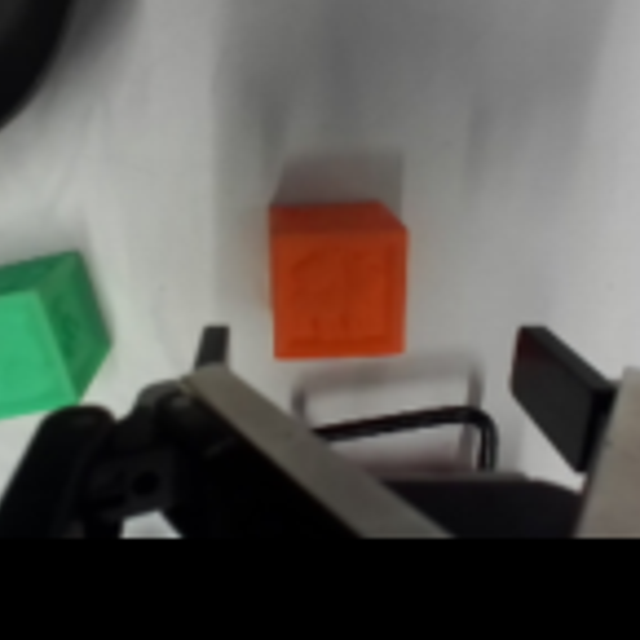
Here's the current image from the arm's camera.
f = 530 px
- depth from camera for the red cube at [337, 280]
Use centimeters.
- 20.5 cm.
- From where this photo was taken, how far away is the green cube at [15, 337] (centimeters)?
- 20.8 cm.
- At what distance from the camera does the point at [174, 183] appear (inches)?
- 9.3 in.
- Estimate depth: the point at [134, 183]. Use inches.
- 9.3 in.
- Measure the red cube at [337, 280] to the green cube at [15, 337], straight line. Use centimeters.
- 13.3 cm.
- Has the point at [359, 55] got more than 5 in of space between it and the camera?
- Yes.
